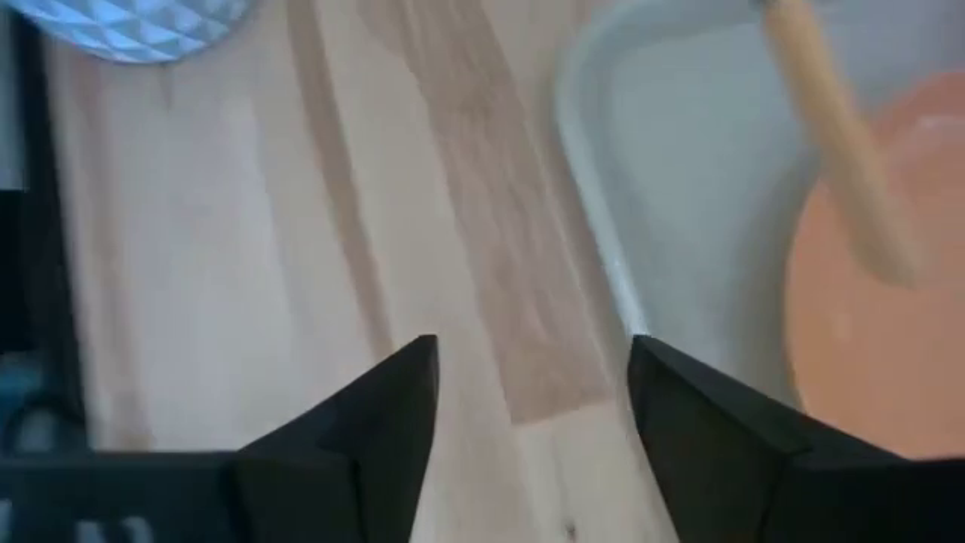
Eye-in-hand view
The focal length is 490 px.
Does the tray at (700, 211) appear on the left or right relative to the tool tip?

right

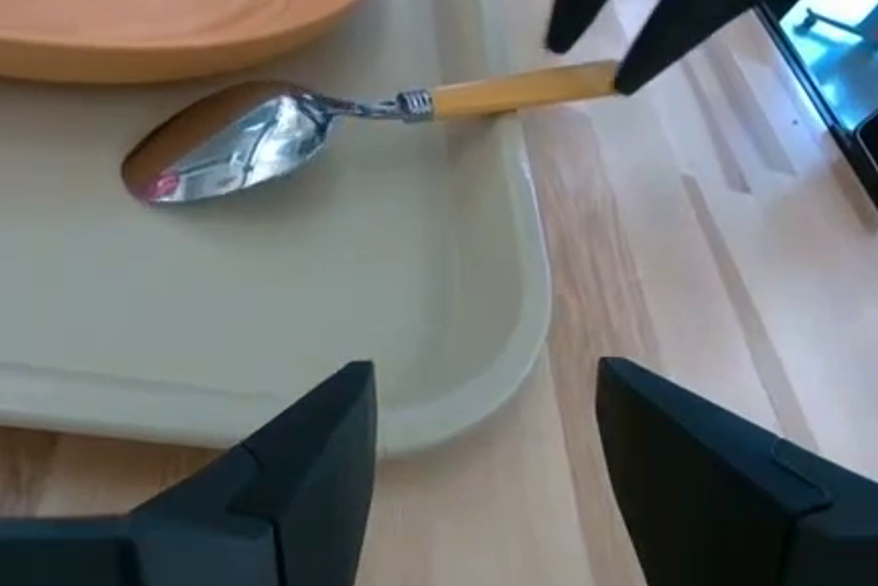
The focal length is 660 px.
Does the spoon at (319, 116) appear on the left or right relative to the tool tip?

left

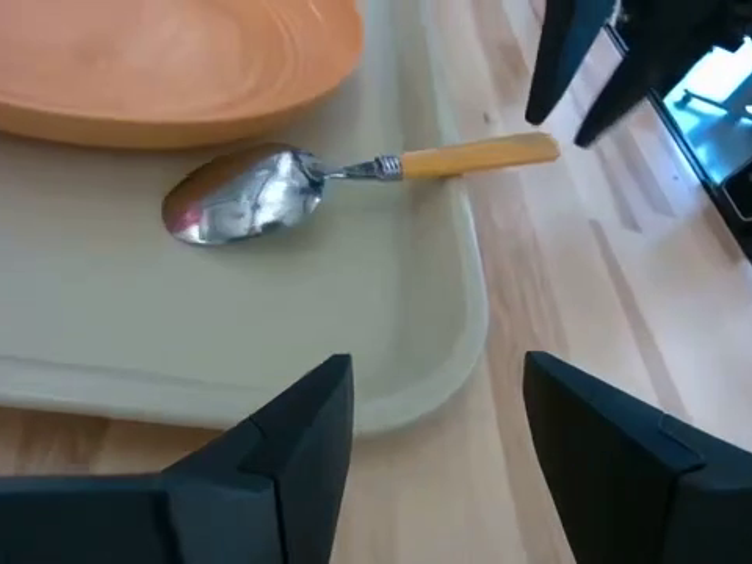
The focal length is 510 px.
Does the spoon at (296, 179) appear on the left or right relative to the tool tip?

left

